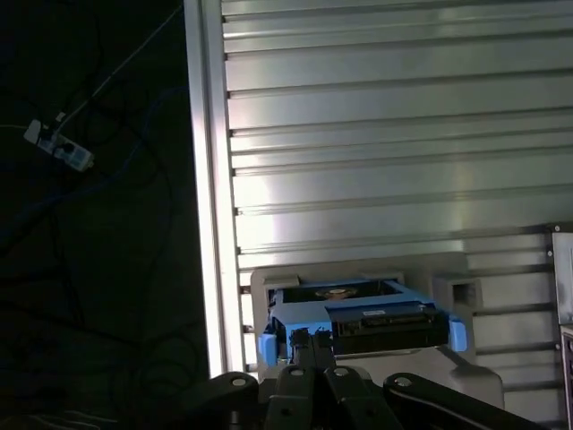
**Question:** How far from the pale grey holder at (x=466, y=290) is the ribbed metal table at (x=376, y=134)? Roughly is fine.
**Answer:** Roughly 17 centimetres.

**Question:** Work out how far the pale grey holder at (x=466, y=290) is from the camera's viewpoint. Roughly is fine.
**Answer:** 33 centimetres, roughly.

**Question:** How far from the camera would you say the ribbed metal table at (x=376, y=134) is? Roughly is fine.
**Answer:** Its depth is about 36 centimetres.

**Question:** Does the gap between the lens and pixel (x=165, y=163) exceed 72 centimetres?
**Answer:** Yes

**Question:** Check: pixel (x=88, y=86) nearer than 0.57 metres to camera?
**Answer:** No

